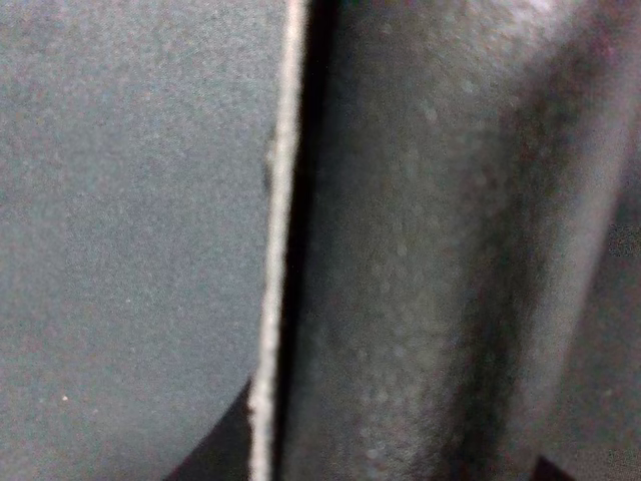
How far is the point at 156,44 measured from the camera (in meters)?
0.106

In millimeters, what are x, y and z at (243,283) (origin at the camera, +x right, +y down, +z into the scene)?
(-15, 9, 119)

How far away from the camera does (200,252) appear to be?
0.117 metres

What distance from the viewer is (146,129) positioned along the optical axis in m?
0.110

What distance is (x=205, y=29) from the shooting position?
0.345 ft

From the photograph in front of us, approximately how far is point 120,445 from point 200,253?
4.6 centimetres

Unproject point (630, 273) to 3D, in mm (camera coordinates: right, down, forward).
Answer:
(61, 7, 120)

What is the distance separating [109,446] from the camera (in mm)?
129

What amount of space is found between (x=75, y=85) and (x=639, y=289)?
0.113m

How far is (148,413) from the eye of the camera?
127 millimetres

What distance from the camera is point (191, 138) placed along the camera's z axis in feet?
0.363

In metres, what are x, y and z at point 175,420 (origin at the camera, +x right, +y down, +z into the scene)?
(-0.030, 0.038, 0.127)

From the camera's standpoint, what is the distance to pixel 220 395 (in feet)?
0.413

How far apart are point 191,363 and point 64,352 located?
25 millimetres

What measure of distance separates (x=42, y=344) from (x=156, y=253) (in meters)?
0.030

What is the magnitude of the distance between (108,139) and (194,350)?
1.73 inches

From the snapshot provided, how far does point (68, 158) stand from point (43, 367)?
0.141 feet

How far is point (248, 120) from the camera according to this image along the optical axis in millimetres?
110
